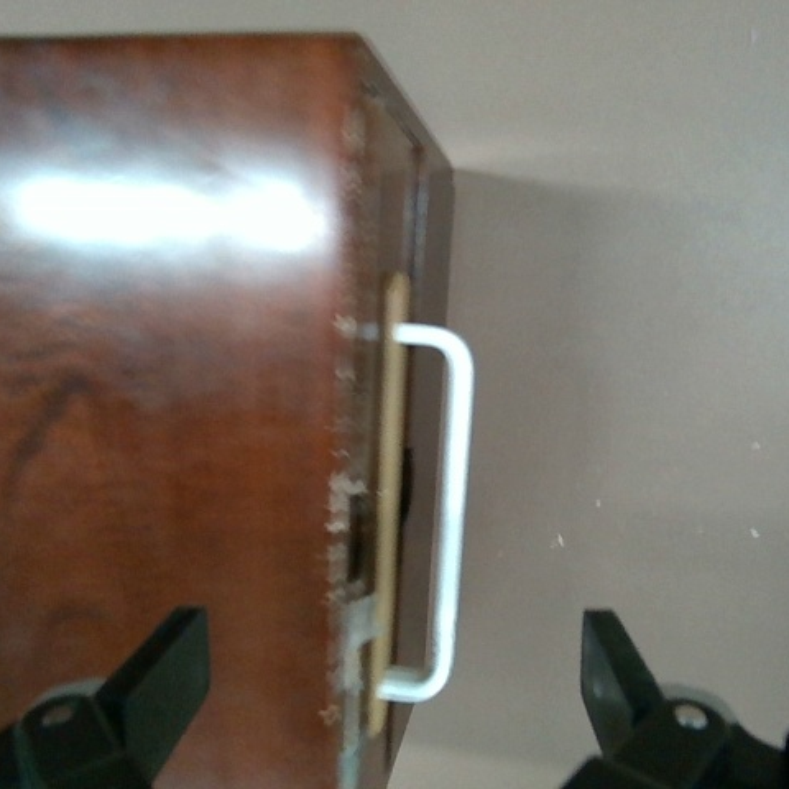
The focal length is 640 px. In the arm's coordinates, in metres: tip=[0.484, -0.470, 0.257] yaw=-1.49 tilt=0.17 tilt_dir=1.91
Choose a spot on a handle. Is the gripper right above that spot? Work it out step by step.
Handle: pixel (408, 686)
Where the gripper would land: (450, 516)
Offset right in the image ≈ -0.020 m
Offset up in the image ≈ -0.079 m
Image right, in the arm's axes = (cos(yaw), sin(yaw)) = (cos(-1.49), sin(-1.49)) = (0.081, -0.997)
Image up, in the arm's axes = (-sin(yaw), cos(yaw)) = (0.997, 0.081)
Move = offset right × image right + offset up × image up = -0.020 × (0.081, -0.997) + (-0.079) × (0.997, 0.081) = (-0.080, 0.014) m
Target = tip + move = (0.484, -0.470) + (-0.080, 0.014) = (0.404, -0.456) m
Length of the move = √((-0.080)² + 0.014²) = 0.081 m
Lined up (within 0.02 m)? 0.081 ≥ 0.02, so no
